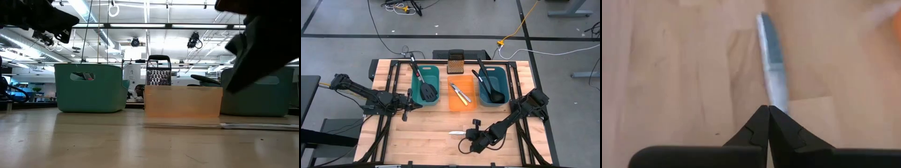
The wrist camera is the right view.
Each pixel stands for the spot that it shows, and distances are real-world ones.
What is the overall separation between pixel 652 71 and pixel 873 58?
0.223 m

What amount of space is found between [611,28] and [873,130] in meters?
0.276

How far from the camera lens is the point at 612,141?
14.4cm

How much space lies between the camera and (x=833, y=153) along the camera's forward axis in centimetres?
3.5

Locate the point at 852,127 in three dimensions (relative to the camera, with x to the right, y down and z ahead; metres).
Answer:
(0.092, 0.040, 0.156)

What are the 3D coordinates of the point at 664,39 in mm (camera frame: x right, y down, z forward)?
(-88, -45, 175)

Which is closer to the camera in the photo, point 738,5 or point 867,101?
point 867,101

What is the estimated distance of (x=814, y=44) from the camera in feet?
0.591

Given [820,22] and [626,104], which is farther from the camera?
[820,22]

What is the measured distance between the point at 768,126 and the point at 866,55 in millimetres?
161

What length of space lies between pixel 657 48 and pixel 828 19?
0.186 meters

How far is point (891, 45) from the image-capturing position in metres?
0.183

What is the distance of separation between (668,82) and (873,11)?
23.9 cm

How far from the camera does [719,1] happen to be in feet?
0.629

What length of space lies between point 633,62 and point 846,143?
0.213 meters

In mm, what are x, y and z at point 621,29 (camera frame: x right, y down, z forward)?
(-134, -56, 177)

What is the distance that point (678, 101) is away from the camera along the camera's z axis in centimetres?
15.7

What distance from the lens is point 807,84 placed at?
166 millimetres

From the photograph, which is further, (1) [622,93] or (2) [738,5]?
(2) [738,5]

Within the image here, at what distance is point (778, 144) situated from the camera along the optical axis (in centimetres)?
7.6

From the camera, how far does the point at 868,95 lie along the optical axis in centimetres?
16.5
